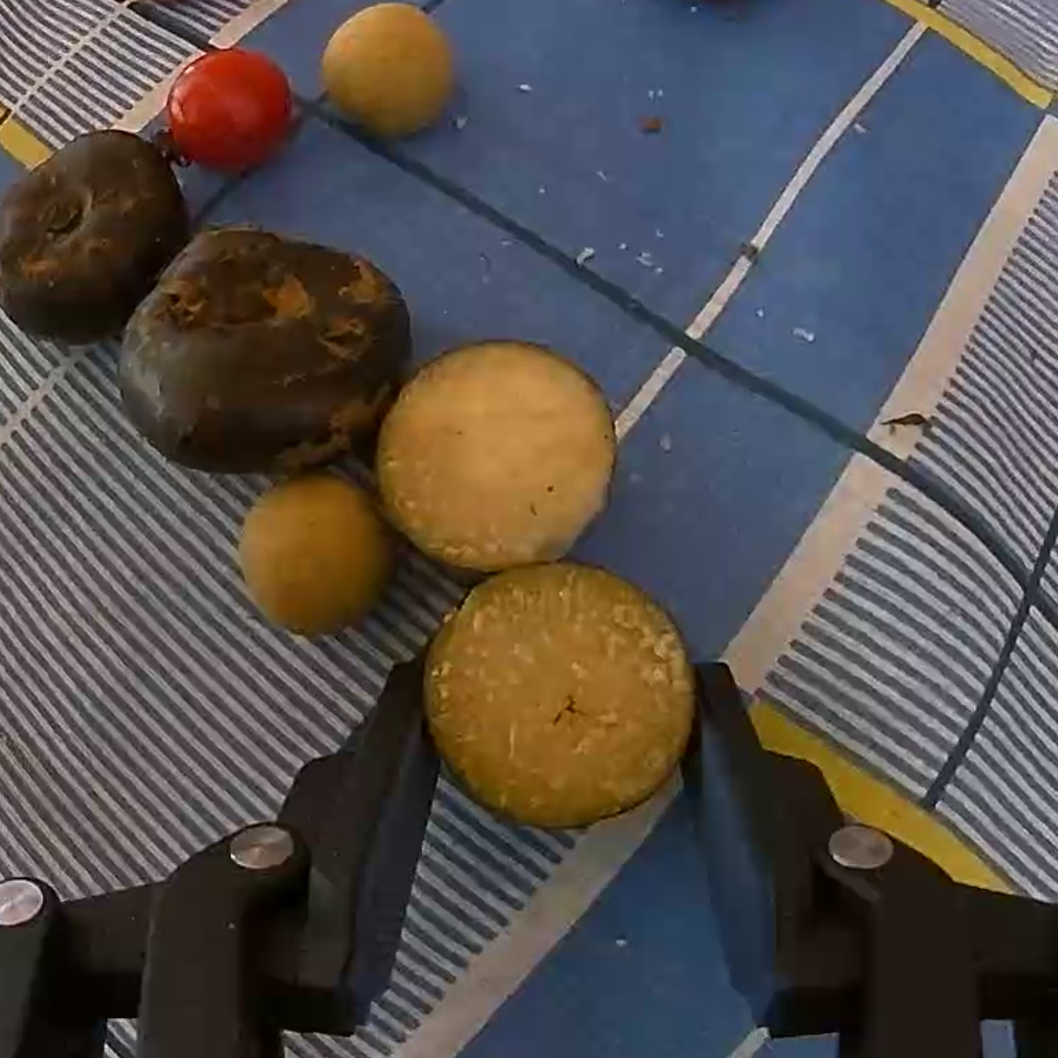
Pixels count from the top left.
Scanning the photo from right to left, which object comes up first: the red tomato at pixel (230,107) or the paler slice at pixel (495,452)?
The paler slice
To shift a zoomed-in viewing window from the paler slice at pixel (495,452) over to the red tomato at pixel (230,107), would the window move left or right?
Left
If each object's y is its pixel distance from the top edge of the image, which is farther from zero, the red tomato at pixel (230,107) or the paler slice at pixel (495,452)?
The paler slice
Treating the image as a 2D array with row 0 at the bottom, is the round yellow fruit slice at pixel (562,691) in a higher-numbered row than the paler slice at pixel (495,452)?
No
